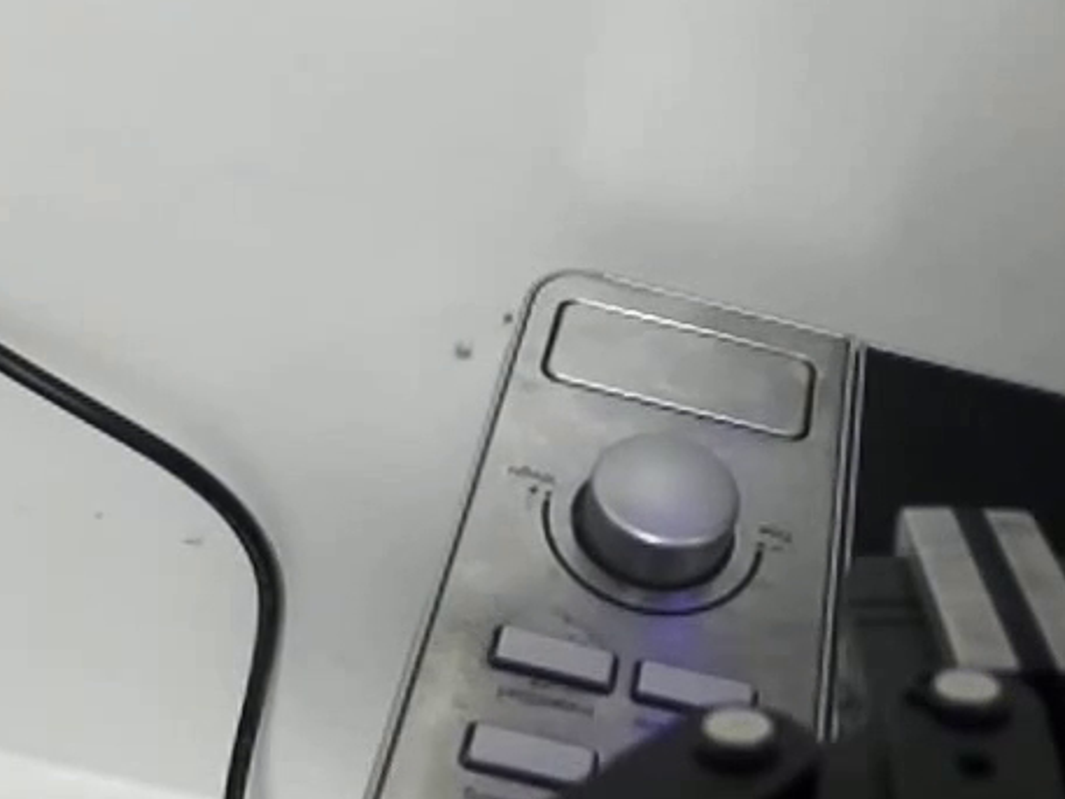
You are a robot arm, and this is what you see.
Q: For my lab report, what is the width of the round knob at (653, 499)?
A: 32 millimeters or so.
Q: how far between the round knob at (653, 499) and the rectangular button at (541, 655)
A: About 40 millimeters, straight-line.
